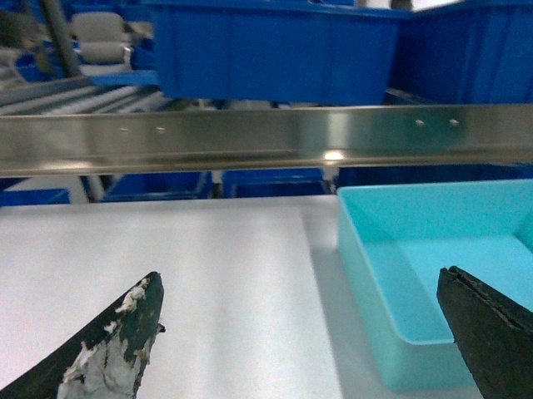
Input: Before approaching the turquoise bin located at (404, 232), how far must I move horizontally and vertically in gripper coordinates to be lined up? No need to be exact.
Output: right by 0.19m and down by 0.22m
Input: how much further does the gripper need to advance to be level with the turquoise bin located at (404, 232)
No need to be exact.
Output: approximately 0.34m
